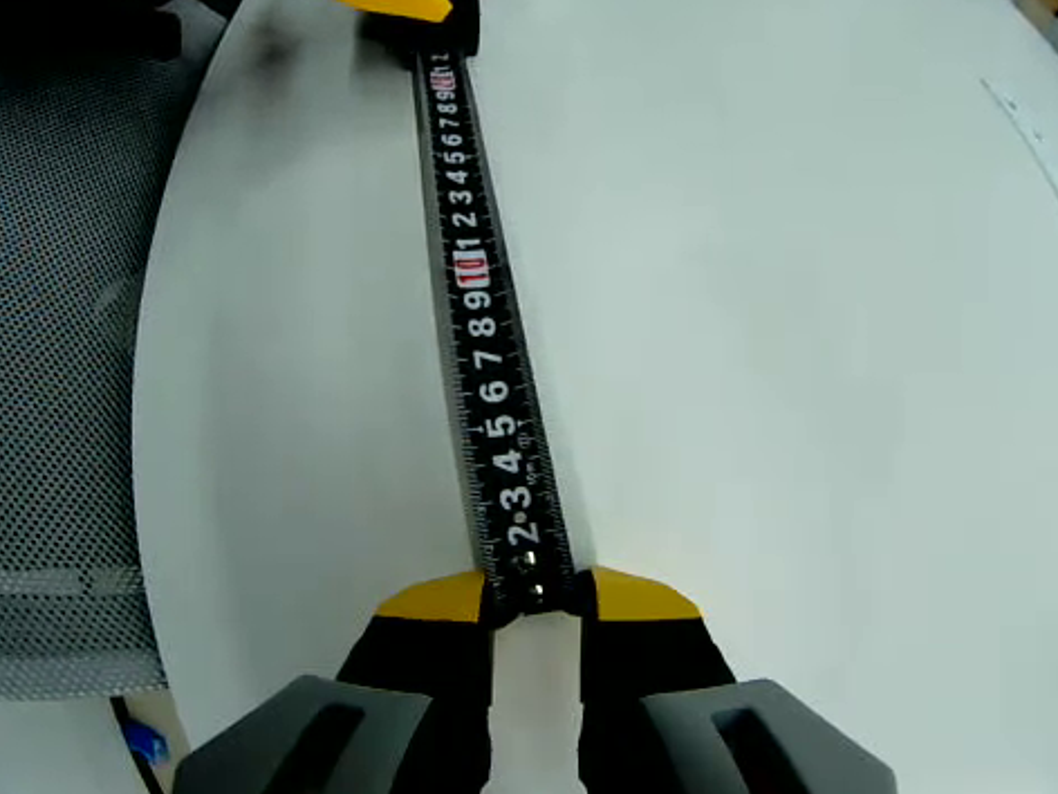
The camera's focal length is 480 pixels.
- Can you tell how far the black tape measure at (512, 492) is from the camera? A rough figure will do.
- approximately 4 in
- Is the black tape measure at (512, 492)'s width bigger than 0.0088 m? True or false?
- true
